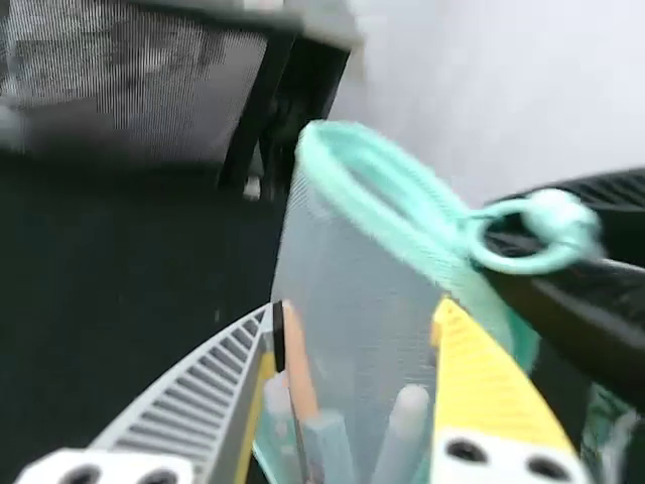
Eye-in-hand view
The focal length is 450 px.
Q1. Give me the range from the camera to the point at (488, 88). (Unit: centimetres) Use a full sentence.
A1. Seen from the camera, the point at (488, 88) lies at a depth of 103.9 centimetres.

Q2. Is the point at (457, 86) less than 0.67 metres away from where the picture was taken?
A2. No.

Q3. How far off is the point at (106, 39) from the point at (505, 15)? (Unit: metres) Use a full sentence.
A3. The distance separating the point at (505, 15) and the point at (106, 39) is roughly 0.862 metres.

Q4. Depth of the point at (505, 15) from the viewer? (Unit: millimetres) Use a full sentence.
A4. The point at (505, 15) is at a depth of 991 millimetres.

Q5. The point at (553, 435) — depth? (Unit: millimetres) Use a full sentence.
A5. In this image, the depth of the point at (553, 435) is roughly 71 millimetres.

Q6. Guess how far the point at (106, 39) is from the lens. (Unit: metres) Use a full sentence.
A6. The point at (106, 39) sits 0.459 metres from the camera.

